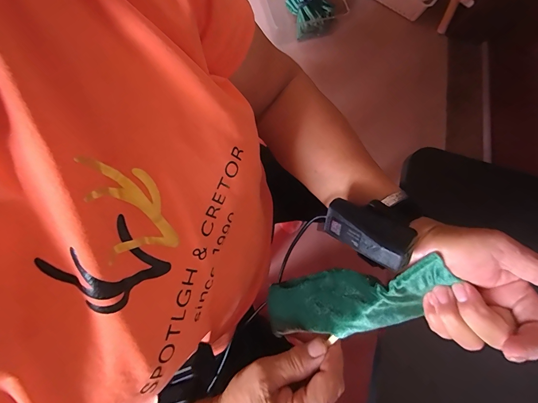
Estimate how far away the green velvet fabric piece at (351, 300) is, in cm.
27.8
